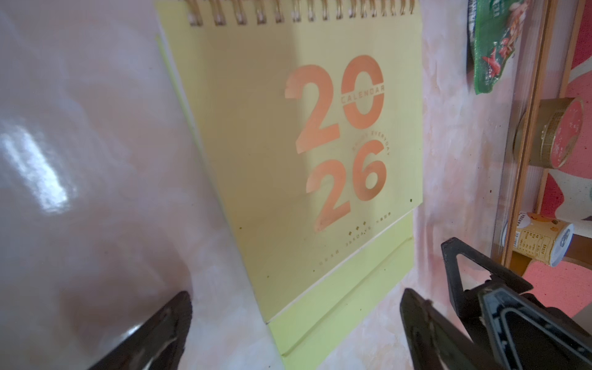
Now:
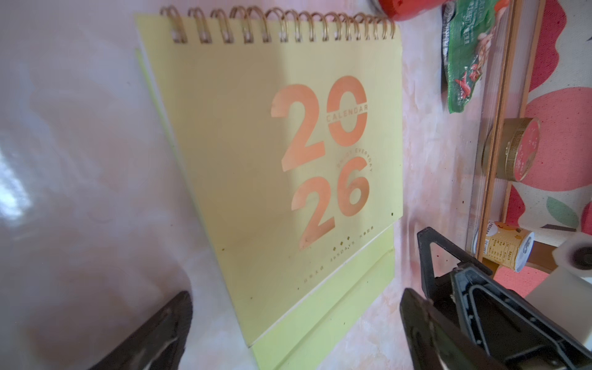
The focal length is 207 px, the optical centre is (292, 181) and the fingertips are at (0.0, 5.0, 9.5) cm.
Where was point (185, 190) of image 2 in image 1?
[203, 169]
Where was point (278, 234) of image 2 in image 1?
[293, 216]
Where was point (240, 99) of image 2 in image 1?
[254, 81]
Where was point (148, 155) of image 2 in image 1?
[170, 137]
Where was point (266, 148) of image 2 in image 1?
[281, 130]
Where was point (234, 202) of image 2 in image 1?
[250, 183]
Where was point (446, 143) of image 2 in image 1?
[471, 127]
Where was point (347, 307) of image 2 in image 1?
[364, 294]
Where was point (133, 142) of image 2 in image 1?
[156, 125]
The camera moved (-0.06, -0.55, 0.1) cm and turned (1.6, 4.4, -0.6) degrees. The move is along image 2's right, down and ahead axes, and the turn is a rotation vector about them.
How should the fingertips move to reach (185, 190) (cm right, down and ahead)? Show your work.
Same point in image 1: (203, 169)
Lens distortion: small, but non-square pixels can throw off triangulation
Estimated depth ≈ 8.8 cm
Right of the camera = (x - centre x) · depth / focal length = (185 - 292) · 8.8 / 207 = -4.5 cm
Down from the camera = (y - centre y) · depth / focal length = (190 - 181) · 8.8 / 207 = 0.4 cm
Offset = (right, down, depth) - fingertips = (-4.5, 0.4, 8.8) - (0.0, 5.0, 9.5) = (-4.5, -4.6, -0.7) cm
Between the fingers? no
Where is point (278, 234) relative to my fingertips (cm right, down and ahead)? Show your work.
Same point in image 1: (293, 216)
Lens distortion: small
Corrected for the turn = (293, 216) rotated by (-1.6, -4.4, 0.6) degrees = (277, 222)
Parallax in y = 222 - 234 = -12 px
Pixels from centre = 222 - 181 = 41 px
Depth = (focal length · move down - pixels from centre · move ahead) / parallax = (207 · (-0.55) - 41 · 0.1) / (-12) = (-113.85 - 4.1) / (-12) = -117.95 / (-12) = 9.8 cm
Right of the camera = (x - centre x) · depth / focal length = (278 - 292) · 9.8 / 207 = -0.7 cm
Down from the camera = (y - centre y) · depth / focal length = (234 - 181) · 9.8 / 207 = 2.5 cm
Offset = (right, down, depth) - fingertips = (-0.7, 2.5, 9.8) - (0.0, 5.0, 9.5) = (-0.7, -2.5, 0.3) cm
Between the fingers? no
